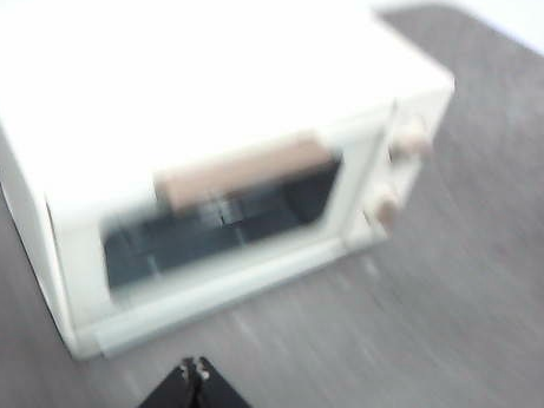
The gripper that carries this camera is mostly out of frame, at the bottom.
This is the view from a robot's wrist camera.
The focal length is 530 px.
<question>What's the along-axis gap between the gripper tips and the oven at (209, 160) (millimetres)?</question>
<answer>about 277 millimetres</answer>
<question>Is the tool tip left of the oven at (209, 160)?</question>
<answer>yes</answer>
